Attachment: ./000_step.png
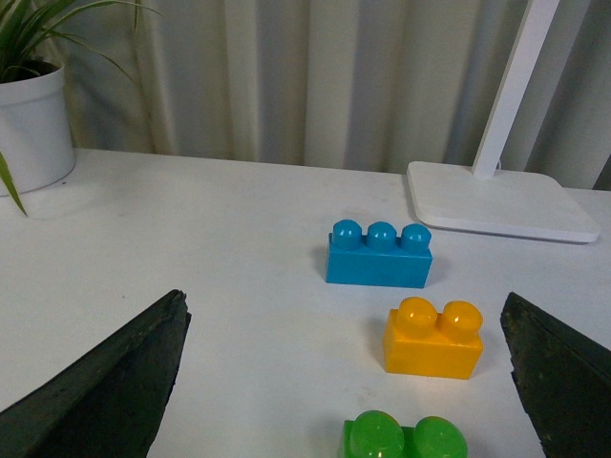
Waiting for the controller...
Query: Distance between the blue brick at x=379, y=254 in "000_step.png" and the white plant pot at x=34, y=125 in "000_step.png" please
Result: 17.1 in
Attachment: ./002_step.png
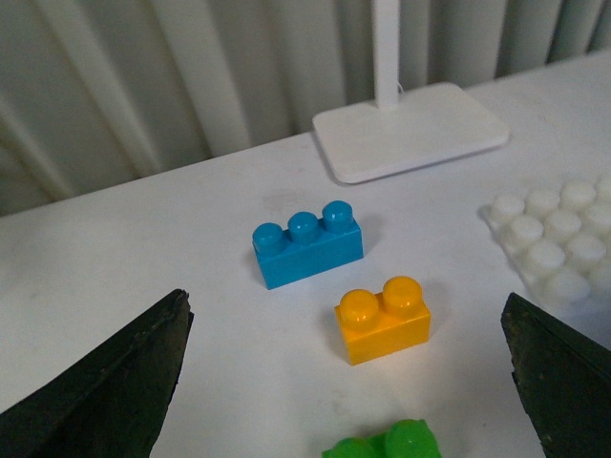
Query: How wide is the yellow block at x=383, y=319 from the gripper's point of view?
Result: 2.5 in
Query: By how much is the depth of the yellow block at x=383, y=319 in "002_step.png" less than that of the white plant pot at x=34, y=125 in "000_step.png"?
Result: 7.3 in
